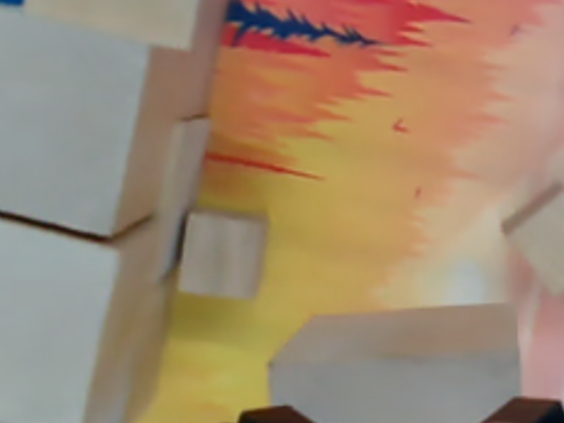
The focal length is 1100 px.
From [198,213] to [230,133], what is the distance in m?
0.039

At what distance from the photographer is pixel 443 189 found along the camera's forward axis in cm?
44.8

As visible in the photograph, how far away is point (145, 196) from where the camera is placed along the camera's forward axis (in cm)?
37.6

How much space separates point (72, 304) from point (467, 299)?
176 mm

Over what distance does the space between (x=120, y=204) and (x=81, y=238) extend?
0.050ft

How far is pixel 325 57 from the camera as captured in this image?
44.6 centimetres

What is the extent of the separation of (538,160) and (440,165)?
4.0 centimetres

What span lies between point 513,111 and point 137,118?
172 millimetres

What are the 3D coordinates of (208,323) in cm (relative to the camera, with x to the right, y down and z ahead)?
(-3.0, 4.6, 46.5)

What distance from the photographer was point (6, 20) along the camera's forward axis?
13.25 inches

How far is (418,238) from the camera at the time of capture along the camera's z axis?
17.77 inches

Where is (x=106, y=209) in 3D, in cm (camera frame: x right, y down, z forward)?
(-5.2, -0.1, 34.0)

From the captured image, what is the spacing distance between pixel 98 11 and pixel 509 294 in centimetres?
19.8

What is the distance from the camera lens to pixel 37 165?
0.340m

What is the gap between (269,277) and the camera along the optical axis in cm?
46.0

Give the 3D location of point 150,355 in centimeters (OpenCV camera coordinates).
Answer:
(-5.0, 5.5, 43.6)

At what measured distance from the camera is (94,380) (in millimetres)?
350

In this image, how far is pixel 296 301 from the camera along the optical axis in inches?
18.10
